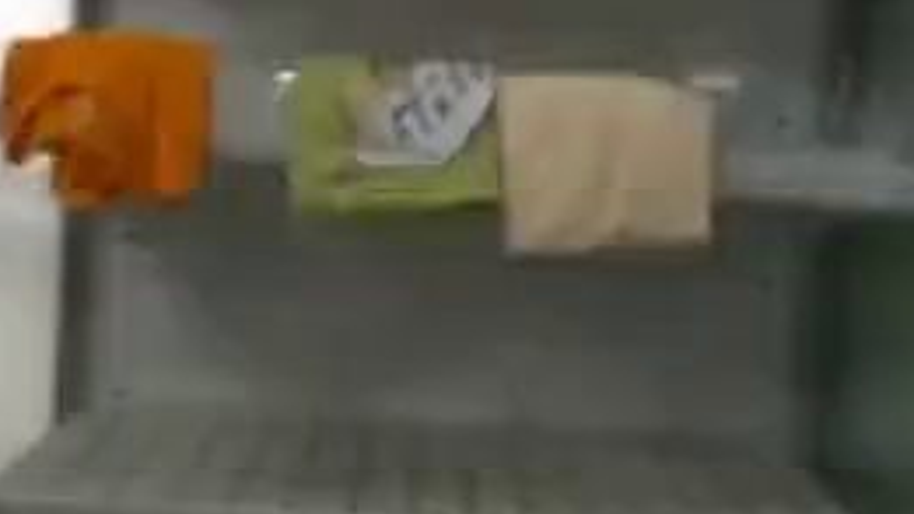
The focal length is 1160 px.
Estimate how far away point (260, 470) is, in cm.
121.7
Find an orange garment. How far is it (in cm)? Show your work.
Pixel: (106, 92)
Endpoints: (5, 118), (211, 118)
Size in the image = 211 - 5 = 206 px
True size ≈ 18.3 cm
Depth = focal length · true size / size in the image = 1160 · 18.3 / 206 = 103.0 cm
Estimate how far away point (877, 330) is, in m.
1.279
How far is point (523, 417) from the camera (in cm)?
147.0
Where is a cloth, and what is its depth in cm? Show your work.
Pixel: (604, 134)
Endpoints: (501, 165), (711, 155)
Size in the image = √((711 - 501)² + (165 - 155)²) = 210 px
True size ≈ 19.2 cm
Depth = focal length · true size / size in the image = 1160 · 19.2 / 210 = 106.1 cm
